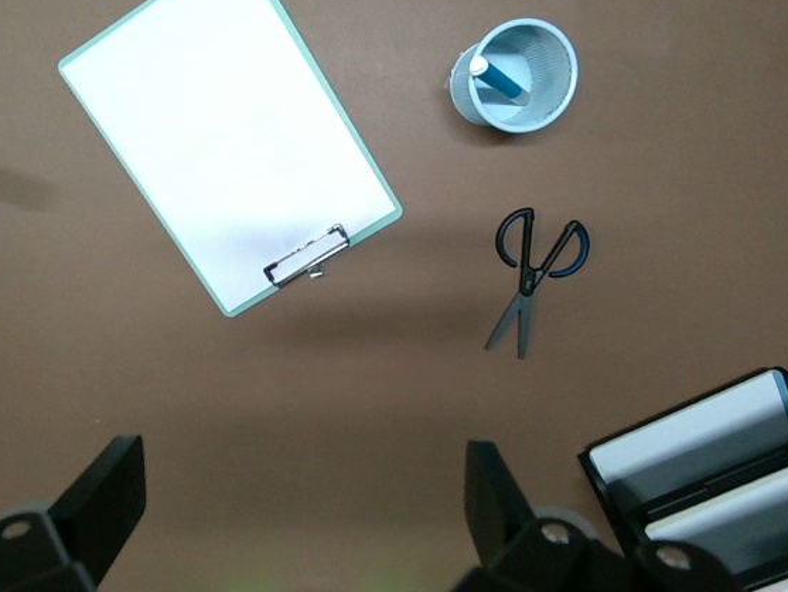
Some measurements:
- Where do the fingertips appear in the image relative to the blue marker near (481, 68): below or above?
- Below
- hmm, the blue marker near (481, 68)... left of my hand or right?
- Right
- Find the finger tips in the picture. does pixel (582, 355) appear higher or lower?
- Higher
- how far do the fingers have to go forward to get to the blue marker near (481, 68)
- About 301 mm
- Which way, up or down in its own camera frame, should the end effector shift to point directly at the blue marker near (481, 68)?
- Up
